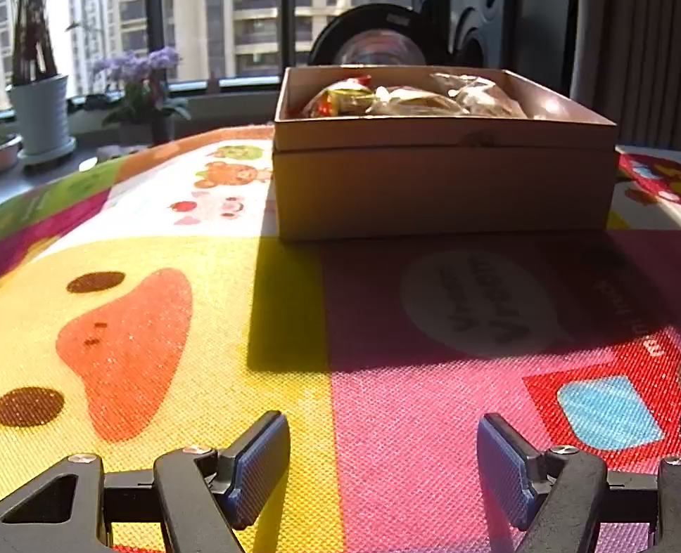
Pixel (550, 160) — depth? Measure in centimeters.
About 26.8 cm.

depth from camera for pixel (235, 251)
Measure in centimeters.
The camera is 26.7 cm from pixel (235, 251).

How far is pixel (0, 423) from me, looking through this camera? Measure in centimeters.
Maybe 15.2 cm.

